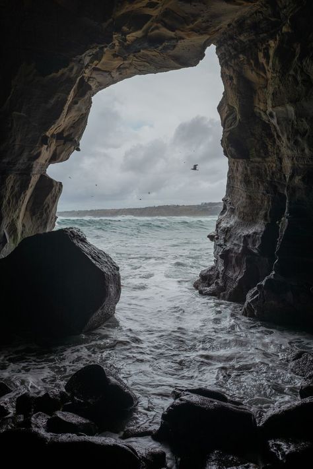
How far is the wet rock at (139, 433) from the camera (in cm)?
310.7
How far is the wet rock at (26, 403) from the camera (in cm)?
324.2
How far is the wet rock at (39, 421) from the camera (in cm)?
294.5
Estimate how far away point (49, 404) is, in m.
3.30
